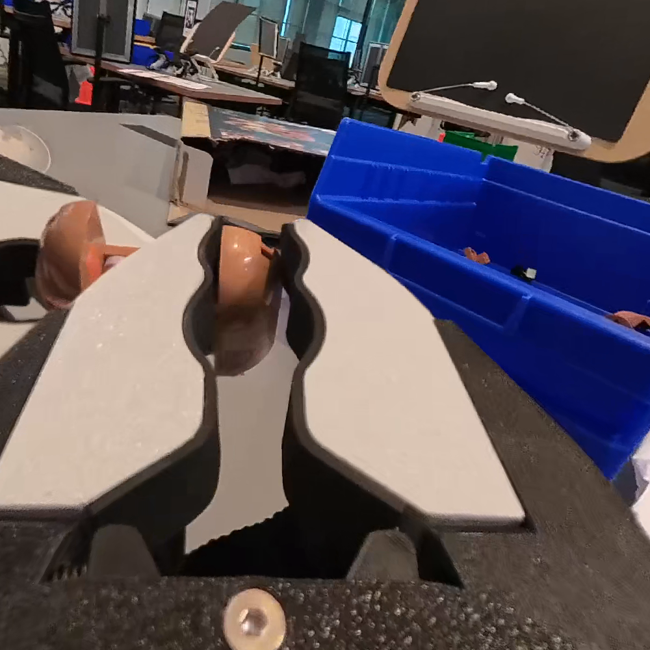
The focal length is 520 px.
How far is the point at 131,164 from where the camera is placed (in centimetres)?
64.9

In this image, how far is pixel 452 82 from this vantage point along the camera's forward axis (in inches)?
25.82

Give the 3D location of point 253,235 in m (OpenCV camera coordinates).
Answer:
(-0.019, -0.022, 0.121)

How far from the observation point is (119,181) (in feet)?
1.883

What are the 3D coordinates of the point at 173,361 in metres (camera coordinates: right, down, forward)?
(-0.026, 0.005, 0.083)

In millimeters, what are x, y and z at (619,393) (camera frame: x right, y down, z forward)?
(128, 26, 264)

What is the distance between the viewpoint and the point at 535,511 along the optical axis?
0.237ft

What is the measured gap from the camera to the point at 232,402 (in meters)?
0.296

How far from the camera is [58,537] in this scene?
61 mm

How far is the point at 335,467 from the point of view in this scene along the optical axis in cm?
7.2

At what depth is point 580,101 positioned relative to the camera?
601 mm

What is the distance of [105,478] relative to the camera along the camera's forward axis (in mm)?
66
